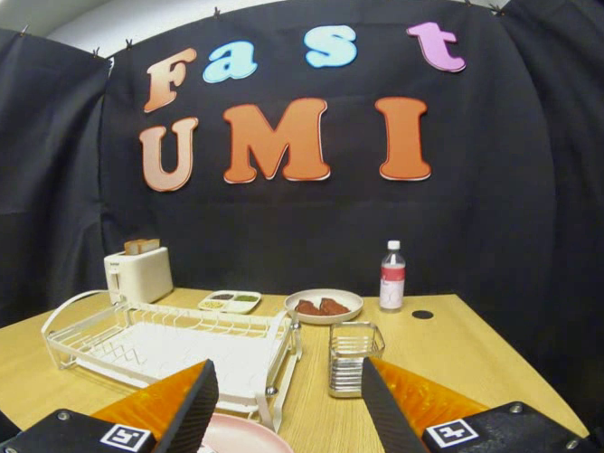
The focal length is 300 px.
1. Along the viewing direction, how far away is the spot at <127, 244> (cm)?
70.5 centimetres.
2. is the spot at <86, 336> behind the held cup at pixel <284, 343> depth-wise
I'd need a view that shows the held cup, and this one doesn't.
3. Where in the image can you see a wooden table?
<476, 358>
4. Measure how far the spot at <161, 219> and the spot at <430, 256> are from each other. I need it in cm.
89.8 centimetres.
